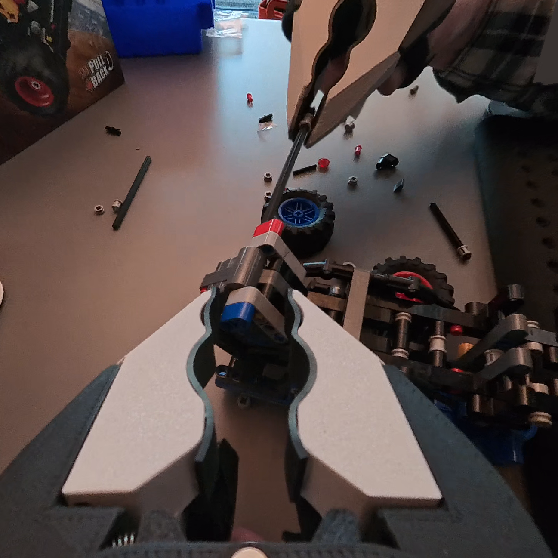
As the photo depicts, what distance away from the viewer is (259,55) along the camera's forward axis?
491mm

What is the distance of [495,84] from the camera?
0.323 metres

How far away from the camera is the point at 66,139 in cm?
36.2

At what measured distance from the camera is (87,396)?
7.7 cm

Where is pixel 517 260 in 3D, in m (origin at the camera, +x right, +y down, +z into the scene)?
(0.162, -0.008, 0.259)

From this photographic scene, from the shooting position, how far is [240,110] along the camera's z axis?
407mm

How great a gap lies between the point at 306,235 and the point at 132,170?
19.0cm

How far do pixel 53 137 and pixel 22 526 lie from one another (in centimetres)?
41.1

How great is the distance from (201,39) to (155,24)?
56 mm

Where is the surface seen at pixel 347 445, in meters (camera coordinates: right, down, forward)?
(0.014, 0.035, 0.068)

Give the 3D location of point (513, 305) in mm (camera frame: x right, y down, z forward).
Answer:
(102, 14, 162)

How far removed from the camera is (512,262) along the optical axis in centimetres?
26.1

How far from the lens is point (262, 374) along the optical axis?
174mm

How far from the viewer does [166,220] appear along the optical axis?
29.5cm

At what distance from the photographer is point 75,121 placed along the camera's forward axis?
1.259 feet
